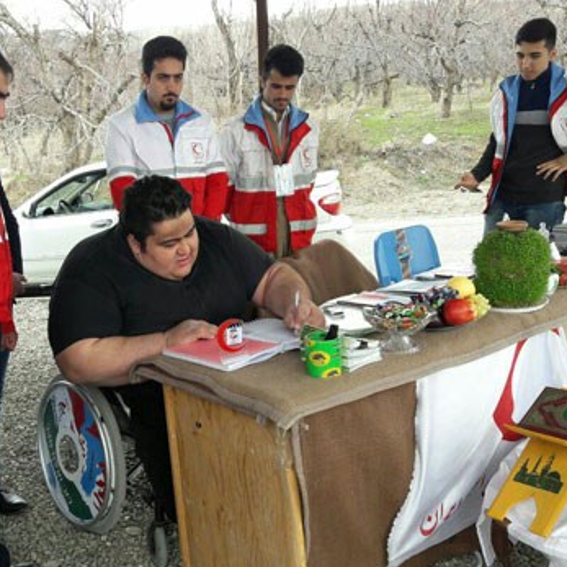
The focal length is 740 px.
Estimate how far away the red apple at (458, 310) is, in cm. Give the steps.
Endpoints: (441, 311), (476, 311)
Real size ≈ 10.4 cm
Size in pixels = 476 − 441 = 35 px
Depth = focal length × real size / size in pixels = 740 × 10.4 / 35 = 219.9 cm
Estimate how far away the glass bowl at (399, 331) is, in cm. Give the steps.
Endpoints: (363, 313), (434, 313)
Real size ≈ 20.0 cm
Size in pixels = 434 − 363 = 71 px
Depth = focal length × real size / size in pixels = 740 × 20.0 / 71 = 208.5 cm
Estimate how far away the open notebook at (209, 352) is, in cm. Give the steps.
Endpoints: (162, 353), (299, 340)
Real size ≈ 38.3 cm
Size in pixels = √((299 − 162)² + (353 − 340)²) = 138 px
Depth = focal length × real size / size in pixels = 740 × 38.3 / 138 = 205.4 cm
